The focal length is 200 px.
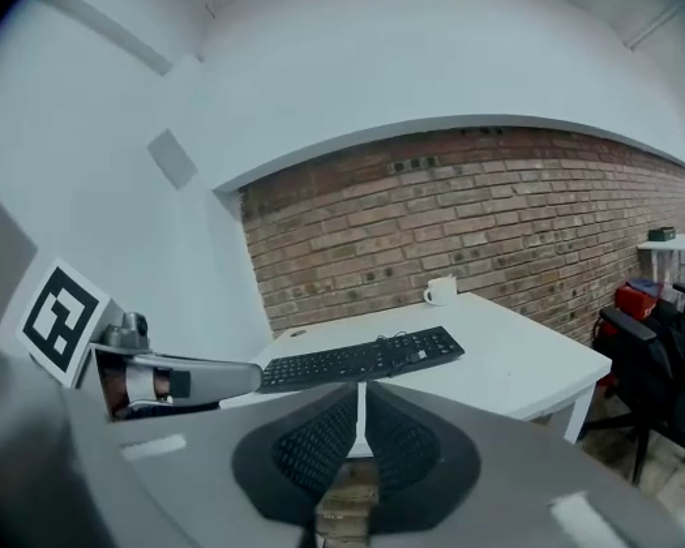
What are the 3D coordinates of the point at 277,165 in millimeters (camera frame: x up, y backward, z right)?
(424, -718, -257)

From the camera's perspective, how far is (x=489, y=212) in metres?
0.662

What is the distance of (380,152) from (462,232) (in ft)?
1.514

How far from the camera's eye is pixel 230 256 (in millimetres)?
780

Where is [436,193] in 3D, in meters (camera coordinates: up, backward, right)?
(0.322, -0.702, 0.361)

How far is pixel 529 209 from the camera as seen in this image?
2.034 ft

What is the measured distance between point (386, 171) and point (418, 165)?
0.422 feet

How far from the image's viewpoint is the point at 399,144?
28.02 inches

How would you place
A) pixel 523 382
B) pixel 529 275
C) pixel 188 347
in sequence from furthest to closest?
pixel 529 275
pixel 188 347
pixel 523 382

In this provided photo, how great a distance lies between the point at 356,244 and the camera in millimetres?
780

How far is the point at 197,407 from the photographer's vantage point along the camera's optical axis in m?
0.100

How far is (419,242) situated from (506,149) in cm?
59.5

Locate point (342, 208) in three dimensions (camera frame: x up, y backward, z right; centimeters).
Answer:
(26.4, -78.0, -0.2)

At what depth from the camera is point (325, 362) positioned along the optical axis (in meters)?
0.409

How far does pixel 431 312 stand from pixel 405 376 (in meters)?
0.352

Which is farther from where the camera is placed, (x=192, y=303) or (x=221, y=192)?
(x=221, y=192)

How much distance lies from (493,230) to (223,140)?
1.117 meters

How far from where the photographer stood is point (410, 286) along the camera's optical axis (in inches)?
29.50

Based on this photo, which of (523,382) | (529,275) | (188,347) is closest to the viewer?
(523,382)

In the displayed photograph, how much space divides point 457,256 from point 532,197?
1.521 feet

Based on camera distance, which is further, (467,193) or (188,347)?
(467,193)

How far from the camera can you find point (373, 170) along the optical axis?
0.743 meters

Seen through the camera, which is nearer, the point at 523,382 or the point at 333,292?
the point at 523,382
